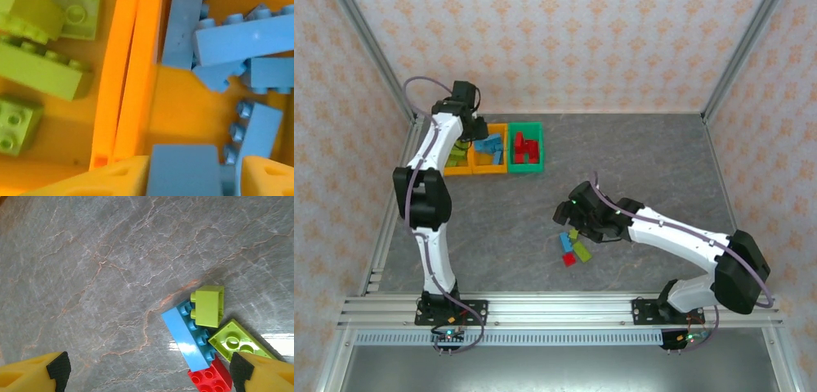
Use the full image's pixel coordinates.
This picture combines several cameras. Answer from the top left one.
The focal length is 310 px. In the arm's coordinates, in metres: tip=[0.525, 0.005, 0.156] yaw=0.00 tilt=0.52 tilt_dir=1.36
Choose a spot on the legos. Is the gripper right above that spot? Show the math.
Legos: at (258, 37)
Going straight down, the gripper lands at: (195, 170)
Error right in the picture ~ 0.041 m
Error up in the picture ~ 0.048 m
Picture right, in the arm's axes = (cos(yaw), sin(yaw)) = (cos(0.00), sin(0.00)) = (1.000, 0.000)
Picture up, in the arm's axes = (-sin(yaw), cos(yaw)) = (0.000, 1.000)
Move = error right * picture right + error up * picture up = 0.041 * (1.000, 0.000) + 0.048 * (0.000, 1.000) = (0.041, 0.048) m
New position = tip + move = (0.525, 0.005) + (0.041, 0.048) = (0.566, 0.053) m
Distance to move = sqrt(0.041**2 + 0.048**2) = 0.063 m
Lined up (within 0.02 m)? 0.063 >= 0.02, so no
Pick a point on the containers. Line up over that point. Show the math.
Containers: at (141, 25)
Going straight down, the gripper lands at: (195, 170)
Error right in the picture ~ -0.019 m
Error up in the picture ~ 0.053 m
Picture right, in the arm's axes = (cos(yaw), sin(yaw)) = (cos(0.00), sin(0.00)) = (1.000, 0.000)
Picture up, in the arm's axes = (-sin(yaw), cos(yaw)) = (0.000, 1.000)
Move = error right * picture right + error up * picture up = -0.019 * (1.000, 0.000) + 0.053 * (0.000, 1.000) = (-0.019, 0.053) m
New position = tip + move = (0.525, 0.005) + (-0.019, 0.053) = (0.506, 0.058) m
Distance to move = sqrt((-0.019)**2 + 0.053**2) = 0.056 m
Lined up before the move (within 0.02 m)? 0.056 >= 0.02, so no
